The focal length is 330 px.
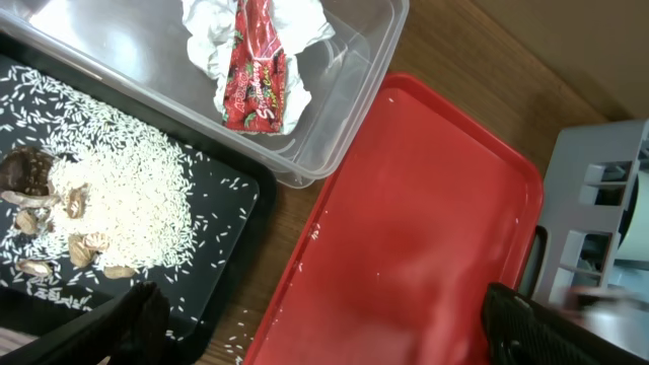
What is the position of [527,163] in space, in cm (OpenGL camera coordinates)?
(27.6, 2.7, -44.5)

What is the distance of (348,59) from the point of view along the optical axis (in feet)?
1.205

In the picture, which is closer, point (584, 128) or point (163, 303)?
point (163, 303)

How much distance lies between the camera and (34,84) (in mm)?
270

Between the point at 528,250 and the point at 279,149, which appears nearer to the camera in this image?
the point at 279,149

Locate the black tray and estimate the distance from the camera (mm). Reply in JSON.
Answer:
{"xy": [228, 209], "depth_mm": 320}

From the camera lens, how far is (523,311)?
0.248 ft

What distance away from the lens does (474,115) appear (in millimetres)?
436

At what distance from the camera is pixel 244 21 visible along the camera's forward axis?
29.0 cm

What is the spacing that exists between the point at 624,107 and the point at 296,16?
21.55 inches

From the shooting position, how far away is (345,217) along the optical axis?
36.4cm

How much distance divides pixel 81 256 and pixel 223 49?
0.709ft

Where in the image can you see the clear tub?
[350, 106]

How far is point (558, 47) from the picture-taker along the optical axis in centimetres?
46.1

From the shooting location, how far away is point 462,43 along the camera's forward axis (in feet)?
1.428

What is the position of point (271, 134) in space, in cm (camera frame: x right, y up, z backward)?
(-5.4, 5.0, -33.5)

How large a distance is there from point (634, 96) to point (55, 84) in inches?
28.64

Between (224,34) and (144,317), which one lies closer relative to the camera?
(144,317)

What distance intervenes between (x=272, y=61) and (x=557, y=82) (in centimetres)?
45.0
